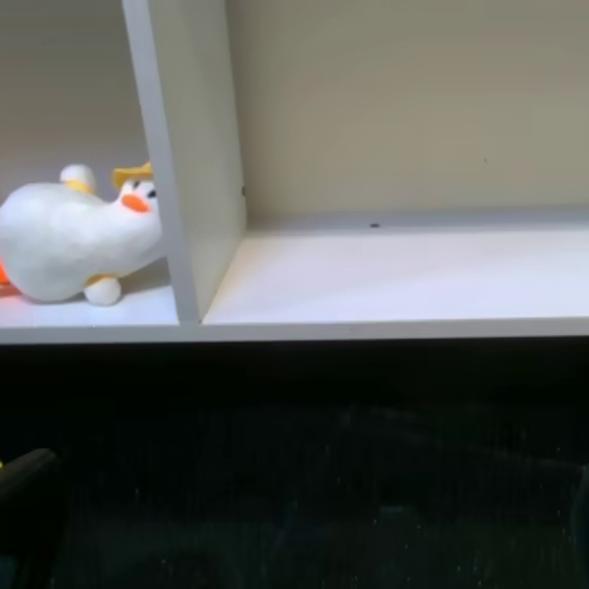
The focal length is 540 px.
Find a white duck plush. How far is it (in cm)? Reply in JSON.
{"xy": [79, 239], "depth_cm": 32.4}
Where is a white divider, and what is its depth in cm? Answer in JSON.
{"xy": [177, 26], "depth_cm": 29.7}
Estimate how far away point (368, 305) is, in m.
0.34
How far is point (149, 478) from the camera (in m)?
0.32
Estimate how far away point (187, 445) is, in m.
0.34
